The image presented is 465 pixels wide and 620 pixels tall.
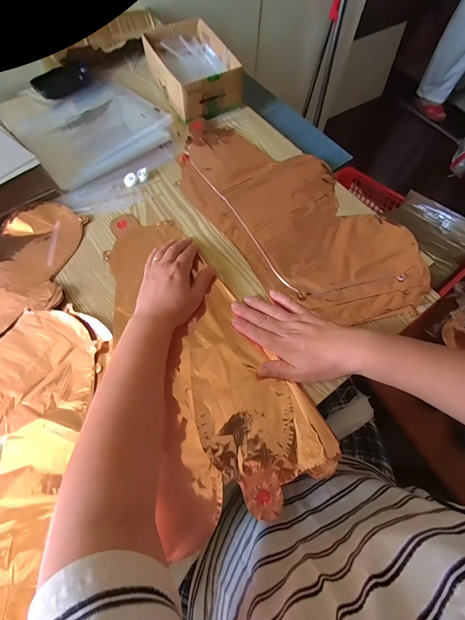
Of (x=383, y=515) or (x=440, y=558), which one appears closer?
(x=440, y=558)

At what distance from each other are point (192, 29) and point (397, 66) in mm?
2017

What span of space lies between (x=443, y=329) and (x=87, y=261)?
0.81 meters

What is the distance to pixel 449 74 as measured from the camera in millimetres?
1767

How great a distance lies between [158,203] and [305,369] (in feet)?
1.16

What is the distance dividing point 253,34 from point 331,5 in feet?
0.85

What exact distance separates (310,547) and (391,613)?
0.10 m

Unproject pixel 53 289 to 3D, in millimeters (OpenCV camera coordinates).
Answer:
(-256, -29, 403)

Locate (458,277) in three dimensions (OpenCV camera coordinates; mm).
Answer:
(548, -80, 683)

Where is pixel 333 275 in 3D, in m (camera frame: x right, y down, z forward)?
(0.150, -0.051, 0.420)

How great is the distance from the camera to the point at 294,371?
0.34 meters

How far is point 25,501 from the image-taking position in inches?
12.15

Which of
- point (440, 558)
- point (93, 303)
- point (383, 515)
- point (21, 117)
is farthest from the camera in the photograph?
point (21, 117)

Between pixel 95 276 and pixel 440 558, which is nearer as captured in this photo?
pixel 440 558

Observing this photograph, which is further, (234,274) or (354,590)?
(234,274)

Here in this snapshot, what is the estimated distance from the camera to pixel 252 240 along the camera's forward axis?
17.38 inches

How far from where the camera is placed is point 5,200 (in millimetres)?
438

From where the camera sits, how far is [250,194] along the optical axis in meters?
0.47

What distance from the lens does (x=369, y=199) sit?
0.92 metres

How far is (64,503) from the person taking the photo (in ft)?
0.65

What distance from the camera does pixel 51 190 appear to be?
0.46 m

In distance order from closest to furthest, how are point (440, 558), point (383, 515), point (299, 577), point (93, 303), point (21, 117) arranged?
point (440, 558) → point (299, 577) → point (383, 515) → point (93, 303) → point (21, 117)

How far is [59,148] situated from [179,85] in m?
0.24
